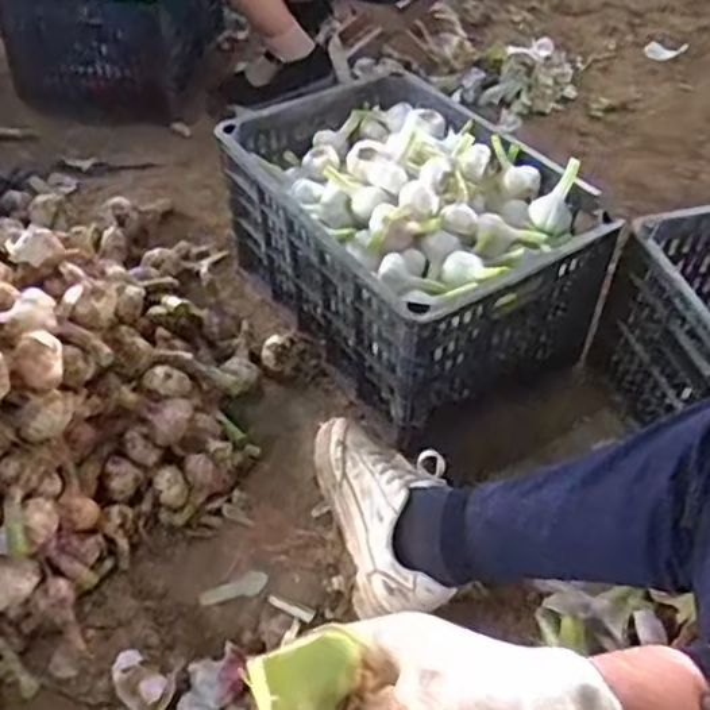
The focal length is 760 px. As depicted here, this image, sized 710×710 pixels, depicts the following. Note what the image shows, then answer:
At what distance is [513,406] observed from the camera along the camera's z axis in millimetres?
910

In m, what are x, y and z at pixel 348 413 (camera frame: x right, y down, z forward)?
(-0.008, 0.073, 0.944)

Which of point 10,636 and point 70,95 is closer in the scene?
point 10,636

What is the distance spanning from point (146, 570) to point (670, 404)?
1.991 feet

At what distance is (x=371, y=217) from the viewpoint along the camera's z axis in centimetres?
85.8

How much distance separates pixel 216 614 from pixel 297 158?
592mm

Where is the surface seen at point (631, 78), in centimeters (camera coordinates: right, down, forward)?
(59.8, -59.8, 164.0)

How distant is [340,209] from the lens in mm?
883

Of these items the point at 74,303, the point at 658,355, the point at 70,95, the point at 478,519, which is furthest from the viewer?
the point at 70,95

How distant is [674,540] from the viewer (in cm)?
56.4

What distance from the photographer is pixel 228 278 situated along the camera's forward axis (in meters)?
1.116

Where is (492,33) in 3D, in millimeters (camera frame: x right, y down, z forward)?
(299, -703, 1653)

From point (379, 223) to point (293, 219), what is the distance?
0.114 metres

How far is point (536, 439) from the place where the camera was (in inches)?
36.38

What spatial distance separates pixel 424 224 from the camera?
846 mm

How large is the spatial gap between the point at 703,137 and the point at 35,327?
4.226ft

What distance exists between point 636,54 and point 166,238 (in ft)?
3.939

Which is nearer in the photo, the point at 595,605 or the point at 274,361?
the point at 595,605

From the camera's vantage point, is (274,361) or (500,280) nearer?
(500,280)

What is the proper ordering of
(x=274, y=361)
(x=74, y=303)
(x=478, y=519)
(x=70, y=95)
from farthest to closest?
(x=70, y=95) → (x=274, y=361) → (x=74, y=303) → (x=478, y=519)

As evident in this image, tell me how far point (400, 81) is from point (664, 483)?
2.320 ft

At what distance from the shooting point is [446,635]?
0.309 m

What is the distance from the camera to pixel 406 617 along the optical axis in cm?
31.5
